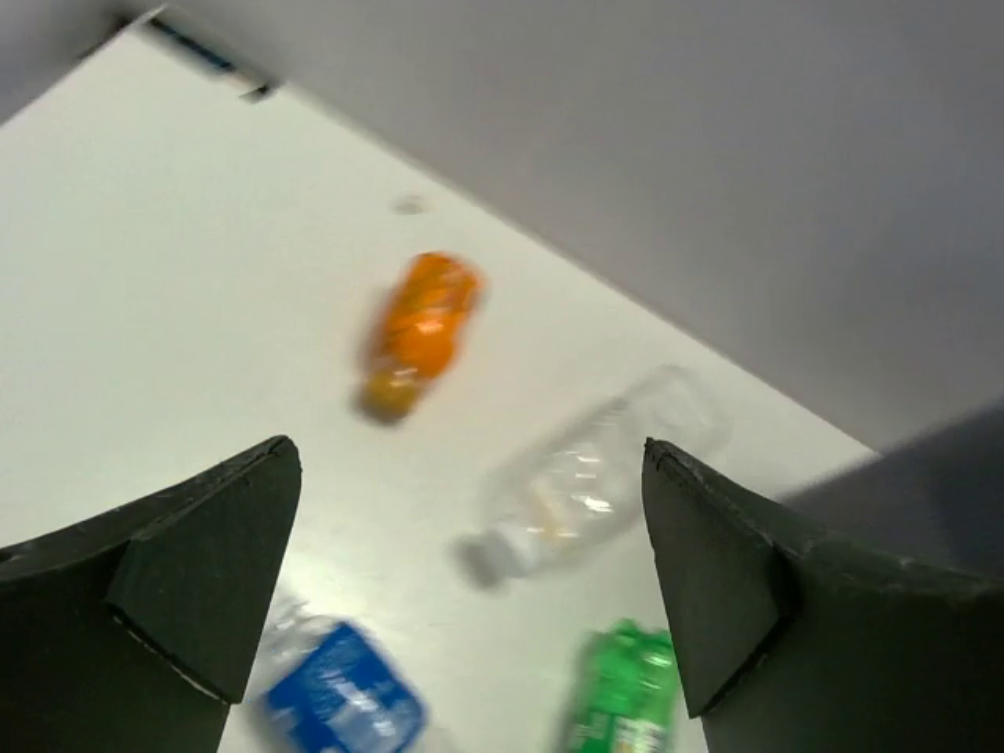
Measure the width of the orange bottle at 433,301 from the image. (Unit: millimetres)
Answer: 57 millimetres wide.
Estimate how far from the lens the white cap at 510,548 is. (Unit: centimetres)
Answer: It's roughly 40.1 centimetres from the lens.
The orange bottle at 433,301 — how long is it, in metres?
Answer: Roughly 0.129 metres.
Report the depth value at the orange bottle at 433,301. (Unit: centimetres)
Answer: Close to 44.2 centimetres.
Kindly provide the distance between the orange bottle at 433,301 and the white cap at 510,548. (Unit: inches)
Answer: ~7.0 inches
